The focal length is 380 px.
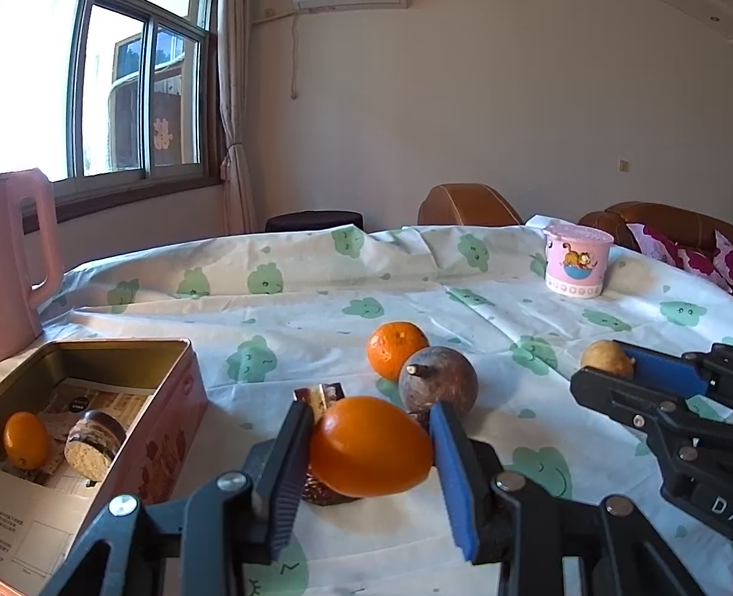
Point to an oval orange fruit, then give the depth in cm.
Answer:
(370,445), 10.0 cm

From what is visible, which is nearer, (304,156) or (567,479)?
(567,479)

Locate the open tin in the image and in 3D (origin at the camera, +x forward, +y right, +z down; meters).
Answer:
(170, 430), at (0.175, -0.109, 0.072)

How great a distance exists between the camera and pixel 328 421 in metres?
0.11

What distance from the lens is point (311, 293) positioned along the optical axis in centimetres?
43.2

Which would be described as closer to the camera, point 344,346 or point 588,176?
point 344,346

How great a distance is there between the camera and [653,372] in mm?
133

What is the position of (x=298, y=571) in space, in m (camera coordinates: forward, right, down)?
(0.124, -0.029, 0.114)

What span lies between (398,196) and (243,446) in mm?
2501

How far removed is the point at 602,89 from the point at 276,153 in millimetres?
2519

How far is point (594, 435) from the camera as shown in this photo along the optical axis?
19.3cm

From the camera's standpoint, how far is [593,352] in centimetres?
14.1

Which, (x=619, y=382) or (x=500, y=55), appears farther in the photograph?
(x=500, y=55)

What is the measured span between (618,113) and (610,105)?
92 mm

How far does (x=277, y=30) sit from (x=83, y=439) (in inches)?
114.96

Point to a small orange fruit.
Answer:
[27,439]

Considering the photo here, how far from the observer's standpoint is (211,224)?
217.0 cm

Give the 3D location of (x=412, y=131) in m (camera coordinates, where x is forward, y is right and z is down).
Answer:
(2.380, 0.310, -1.150)

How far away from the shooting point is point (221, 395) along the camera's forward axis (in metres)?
0.25

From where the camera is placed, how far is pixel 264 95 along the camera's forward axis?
92.50 inches
